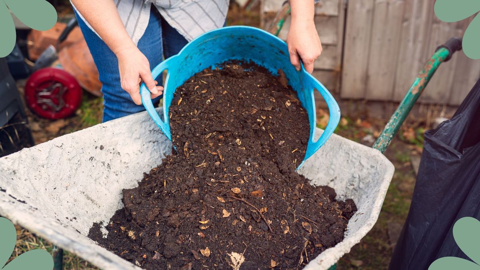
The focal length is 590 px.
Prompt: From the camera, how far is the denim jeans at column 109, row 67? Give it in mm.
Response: 1752 millimeters

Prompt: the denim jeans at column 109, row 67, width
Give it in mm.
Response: 360 millimeters

